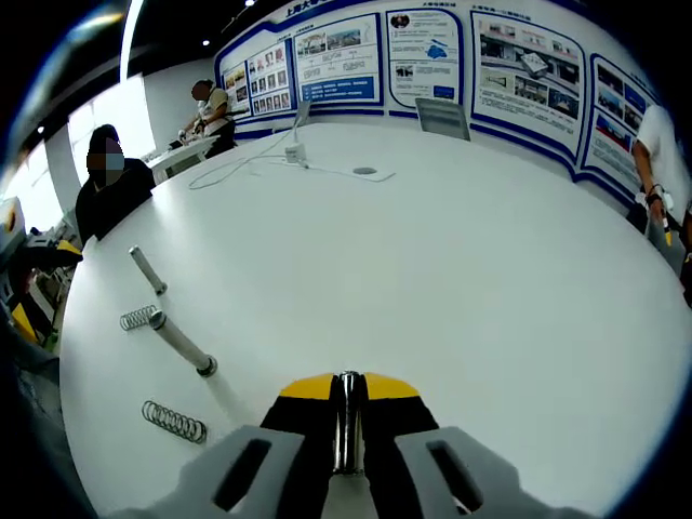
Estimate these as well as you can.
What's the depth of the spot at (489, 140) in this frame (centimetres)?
140.3

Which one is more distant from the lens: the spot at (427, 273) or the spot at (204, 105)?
spot at (204, 105)

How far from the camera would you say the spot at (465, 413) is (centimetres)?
9.8

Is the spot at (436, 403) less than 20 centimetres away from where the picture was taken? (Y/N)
Y

